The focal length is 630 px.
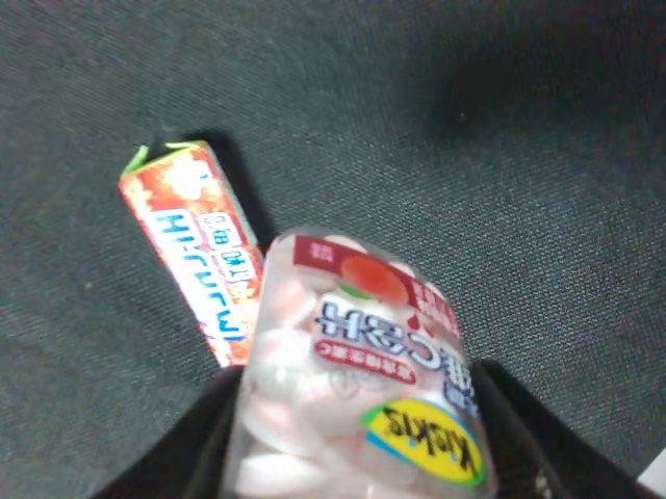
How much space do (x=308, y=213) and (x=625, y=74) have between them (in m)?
0.119

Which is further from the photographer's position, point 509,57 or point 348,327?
point 509,57

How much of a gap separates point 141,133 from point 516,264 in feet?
0.468

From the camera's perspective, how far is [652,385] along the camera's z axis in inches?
9.77

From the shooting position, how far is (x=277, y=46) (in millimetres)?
214

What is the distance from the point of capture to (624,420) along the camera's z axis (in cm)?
25.2

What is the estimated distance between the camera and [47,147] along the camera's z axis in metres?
0.220

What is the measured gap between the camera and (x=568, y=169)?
22.6cm

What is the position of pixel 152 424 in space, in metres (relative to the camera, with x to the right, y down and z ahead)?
(-0.070, 0.069, 0.248)

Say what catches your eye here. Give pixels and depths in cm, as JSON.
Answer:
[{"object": "bottle", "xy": [355, 365], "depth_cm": 9.3}]

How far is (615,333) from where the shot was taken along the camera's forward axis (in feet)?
0.794

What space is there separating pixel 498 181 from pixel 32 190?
0.165 meters

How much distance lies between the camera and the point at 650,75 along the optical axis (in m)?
0.218

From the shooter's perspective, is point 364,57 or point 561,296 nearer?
point 364,57

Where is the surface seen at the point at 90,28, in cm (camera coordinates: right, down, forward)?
(-8.0, -7.2, 21.1)

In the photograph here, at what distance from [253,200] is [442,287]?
7.7cm

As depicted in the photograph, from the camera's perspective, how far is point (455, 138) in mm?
223

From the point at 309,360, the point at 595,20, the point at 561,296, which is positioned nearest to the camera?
the point at 309,360
